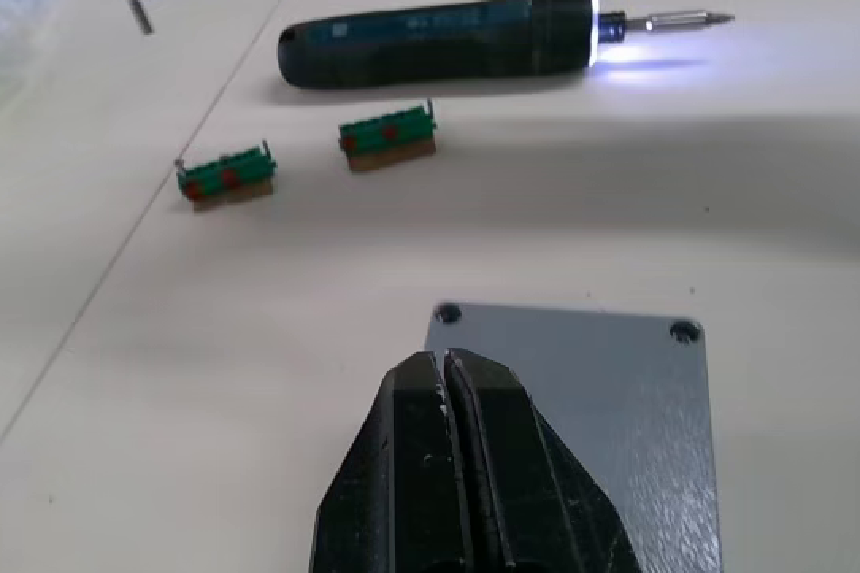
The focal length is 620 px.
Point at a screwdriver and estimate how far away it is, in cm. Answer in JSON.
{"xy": [529, 35], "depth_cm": 30.5}
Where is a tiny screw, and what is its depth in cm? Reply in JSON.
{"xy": [448, 313], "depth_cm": 16.5}
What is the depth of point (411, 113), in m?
0.300
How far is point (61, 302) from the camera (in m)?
0.290
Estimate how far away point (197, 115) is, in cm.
35.8
